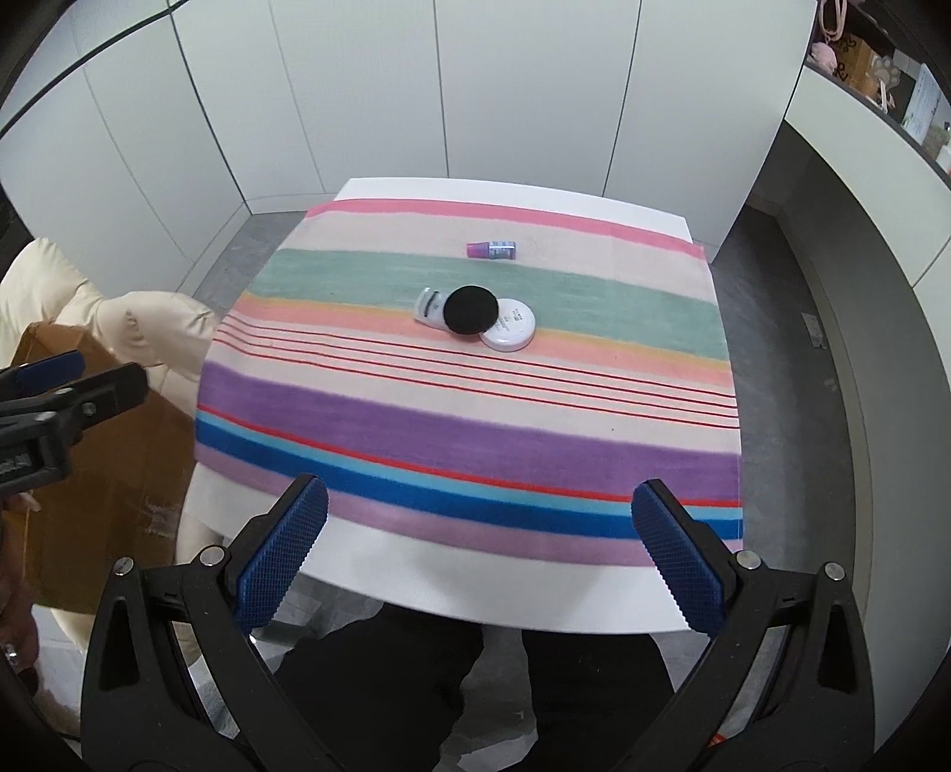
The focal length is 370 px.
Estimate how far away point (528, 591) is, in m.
0.26
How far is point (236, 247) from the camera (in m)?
1.15
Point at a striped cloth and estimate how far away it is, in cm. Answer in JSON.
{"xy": [475, 415], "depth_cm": 32.7}
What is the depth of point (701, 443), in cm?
30.6
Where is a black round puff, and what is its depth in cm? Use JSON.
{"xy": [472, 309], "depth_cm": 35.0}
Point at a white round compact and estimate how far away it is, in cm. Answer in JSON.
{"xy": [510, 325], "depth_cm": 35.1}
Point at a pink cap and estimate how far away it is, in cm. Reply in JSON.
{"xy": [475, 250], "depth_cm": 41.1}
